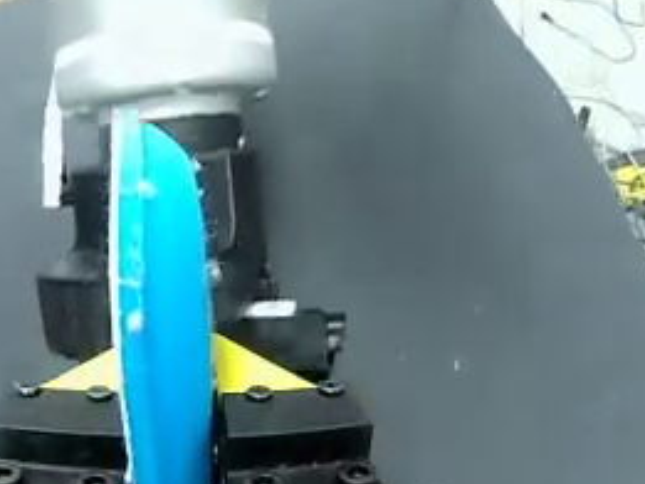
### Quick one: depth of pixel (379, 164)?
336mm or so.

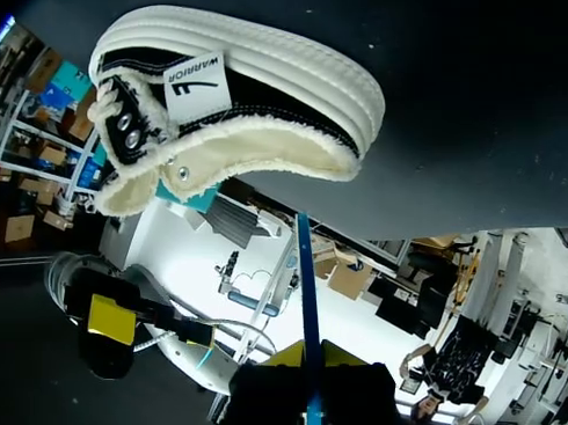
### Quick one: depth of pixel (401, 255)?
1313mm or so.

